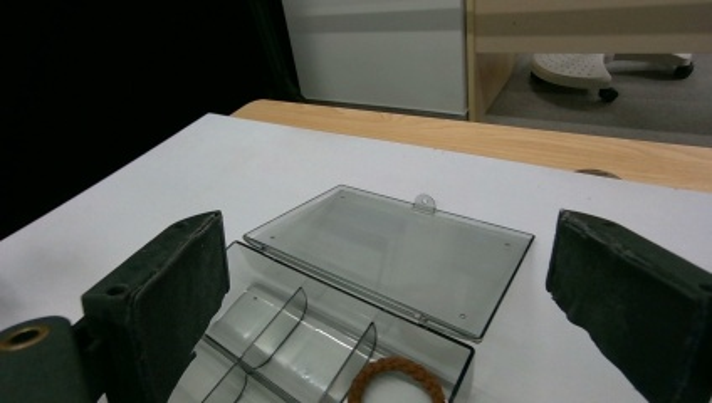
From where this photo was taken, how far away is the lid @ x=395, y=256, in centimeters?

28.5

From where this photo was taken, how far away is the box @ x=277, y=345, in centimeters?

24.1

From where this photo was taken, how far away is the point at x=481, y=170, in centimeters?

34.4

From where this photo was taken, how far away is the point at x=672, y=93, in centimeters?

139.4

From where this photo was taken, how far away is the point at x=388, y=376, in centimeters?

21.2

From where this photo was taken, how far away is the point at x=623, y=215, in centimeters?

26.9

